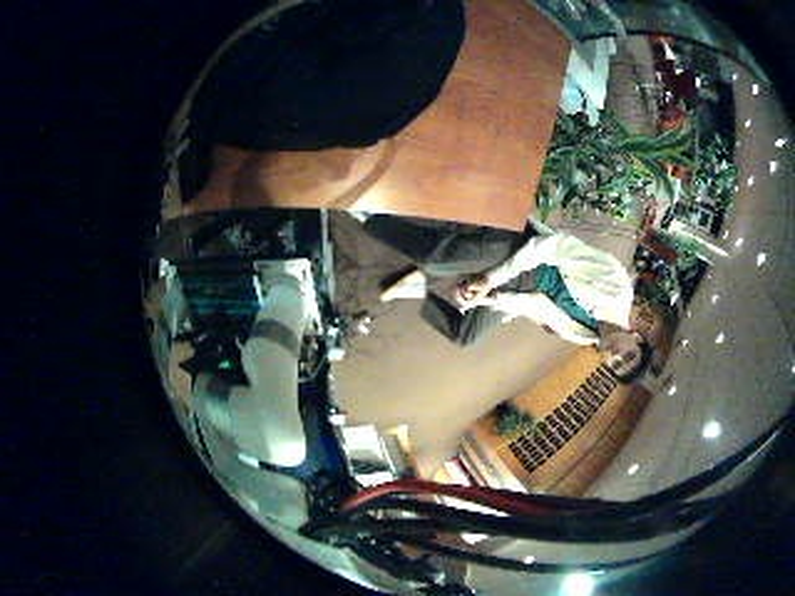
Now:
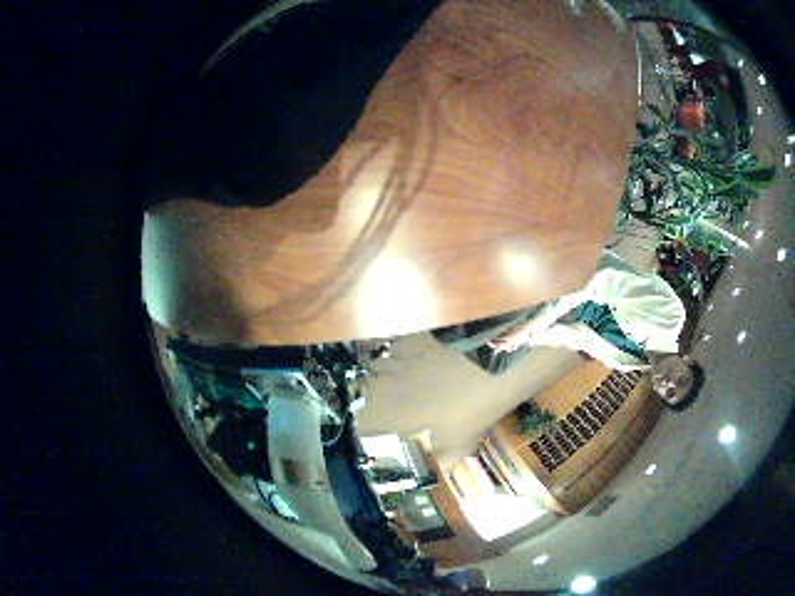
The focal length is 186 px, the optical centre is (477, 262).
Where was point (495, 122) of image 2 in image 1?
[447, 114]
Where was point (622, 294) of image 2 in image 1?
[568, 257]
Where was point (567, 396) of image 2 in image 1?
[546, 397]
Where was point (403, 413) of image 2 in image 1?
[381, 401]
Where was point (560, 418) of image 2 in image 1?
[539, 419]
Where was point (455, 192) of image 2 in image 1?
[427, 141]
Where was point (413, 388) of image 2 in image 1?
[391, 372]
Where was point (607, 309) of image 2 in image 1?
[560, 276]
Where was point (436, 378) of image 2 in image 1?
[413, 363]
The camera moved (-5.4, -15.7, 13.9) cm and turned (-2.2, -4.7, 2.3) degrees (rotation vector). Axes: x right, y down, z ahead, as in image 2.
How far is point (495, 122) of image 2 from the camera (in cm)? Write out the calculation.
Same point in image 1: (447, 114)
Lens distortion: too large to triangulate
Estimated depth ≈ 11.8 cm
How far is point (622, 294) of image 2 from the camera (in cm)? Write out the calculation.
Same point in image 1: (568, 257)
Lens distortion: too large to triangulate
Estimated depth ≈ 47.4 cm
